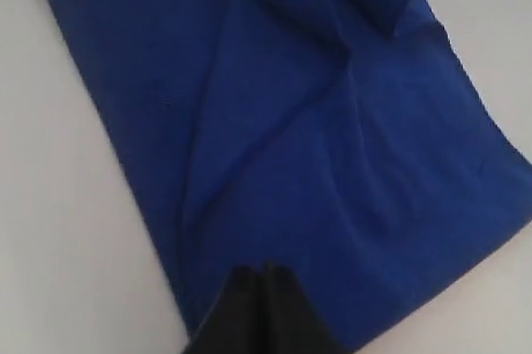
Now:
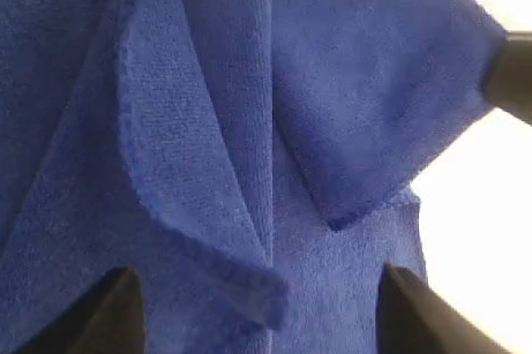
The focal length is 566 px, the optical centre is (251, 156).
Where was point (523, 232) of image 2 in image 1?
out of view
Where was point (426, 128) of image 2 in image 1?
out of view
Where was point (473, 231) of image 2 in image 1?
[527, 70]
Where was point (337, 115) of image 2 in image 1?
out of view
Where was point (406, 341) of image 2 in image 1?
on the gripper
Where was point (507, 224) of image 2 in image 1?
out of view
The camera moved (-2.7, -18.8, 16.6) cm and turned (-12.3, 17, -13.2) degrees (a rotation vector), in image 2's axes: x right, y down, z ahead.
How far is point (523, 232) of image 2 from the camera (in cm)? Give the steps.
Match in image 1: out of view, so can't triangulate
Depth ≈ 39.3 cm
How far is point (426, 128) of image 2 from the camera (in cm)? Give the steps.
Match in image 1: out of view, so can't triangulate
Depth ≈ 19.4 cm
